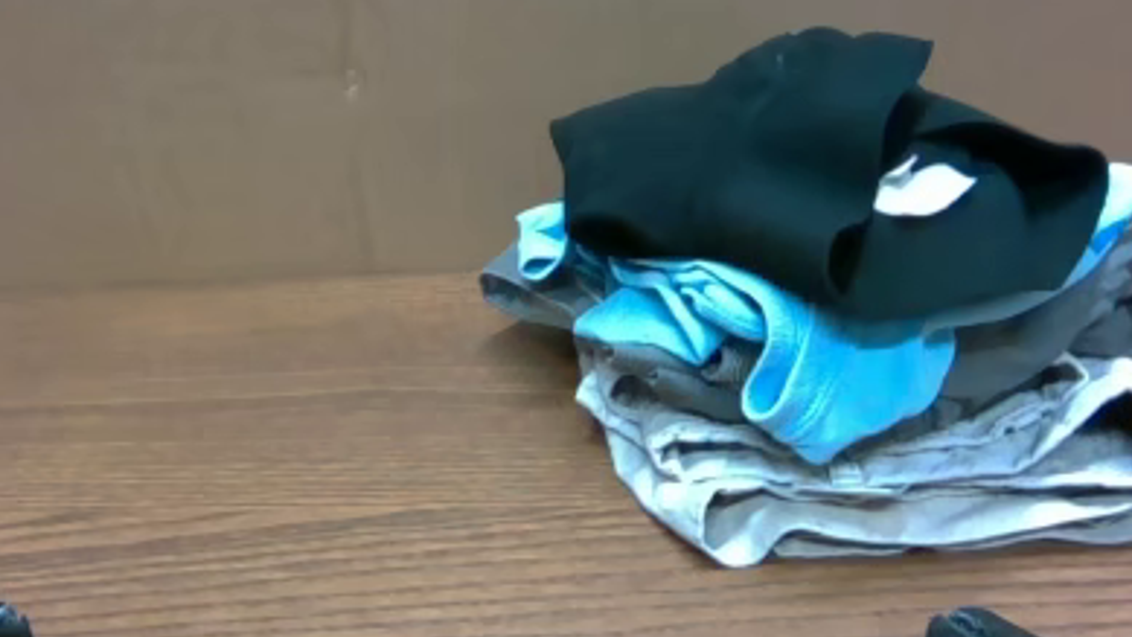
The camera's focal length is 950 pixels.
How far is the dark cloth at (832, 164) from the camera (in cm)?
39.7
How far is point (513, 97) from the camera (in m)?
0.58
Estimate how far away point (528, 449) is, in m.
0.44
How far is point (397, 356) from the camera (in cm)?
53.6
